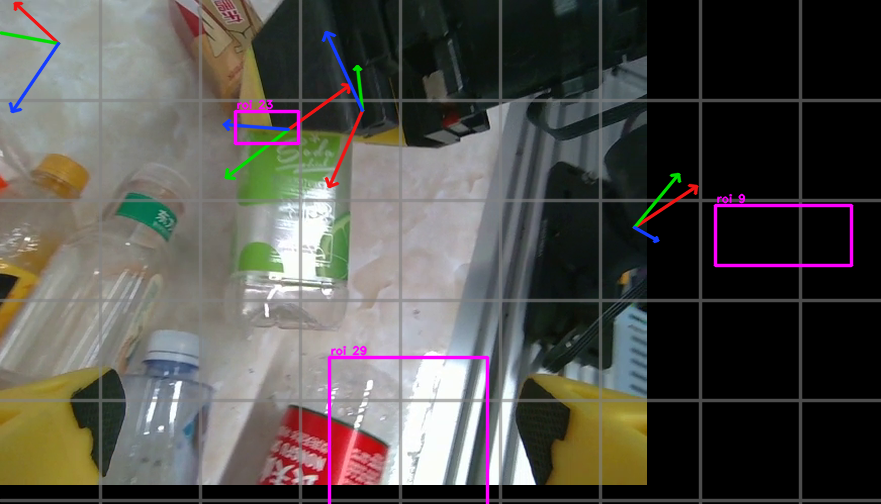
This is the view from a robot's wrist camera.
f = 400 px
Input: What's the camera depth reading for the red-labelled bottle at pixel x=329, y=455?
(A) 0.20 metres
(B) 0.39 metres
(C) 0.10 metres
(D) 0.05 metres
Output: (A) 0.20 metres
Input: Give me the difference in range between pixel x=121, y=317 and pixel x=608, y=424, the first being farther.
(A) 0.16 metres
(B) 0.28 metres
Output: (A) 0.16 metres
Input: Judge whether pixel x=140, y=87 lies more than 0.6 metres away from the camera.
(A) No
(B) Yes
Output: (A) No
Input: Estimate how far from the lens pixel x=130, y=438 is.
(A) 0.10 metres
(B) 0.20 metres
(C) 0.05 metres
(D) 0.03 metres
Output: (B) 0.20 metres
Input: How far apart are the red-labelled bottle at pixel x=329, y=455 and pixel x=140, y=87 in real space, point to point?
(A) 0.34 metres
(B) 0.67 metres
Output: (A) 0.34 metres
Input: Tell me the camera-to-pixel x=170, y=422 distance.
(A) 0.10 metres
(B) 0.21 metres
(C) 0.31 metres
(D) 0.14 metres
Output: (B) 0.21 metres
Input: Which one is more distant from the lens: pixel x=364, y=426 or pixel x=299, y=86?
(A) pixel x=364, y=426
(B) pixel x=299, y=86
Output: (A) pixel x=364, y=426
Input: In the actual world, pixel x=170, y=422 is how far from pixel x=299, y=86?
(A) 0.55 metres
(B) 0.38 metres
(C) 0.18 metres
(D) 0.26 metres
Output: (C) 0.18 metres
